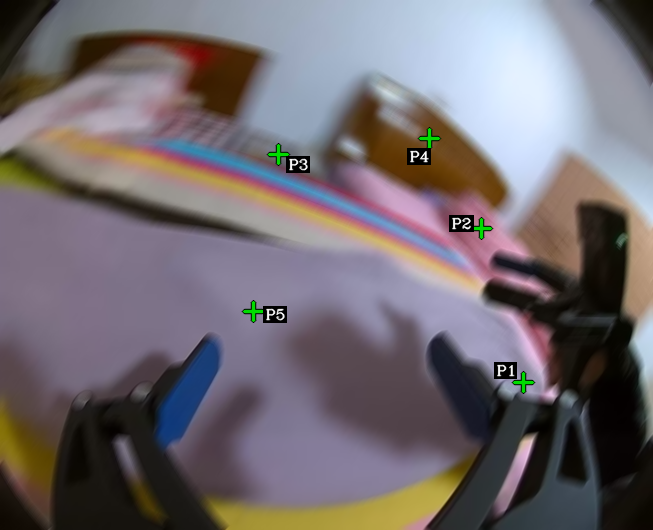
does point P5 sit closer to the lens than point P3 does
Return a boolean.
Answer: true
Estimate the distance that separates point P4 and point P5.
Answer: 174.1 centimeters
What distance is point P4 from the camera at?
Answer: 145.4 centimeters
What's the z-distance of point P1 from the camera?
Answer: 30.4 centimeters
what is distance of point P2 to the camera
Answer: 114.3 centimeters
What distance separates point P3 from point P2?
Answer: 113.0 centimeters
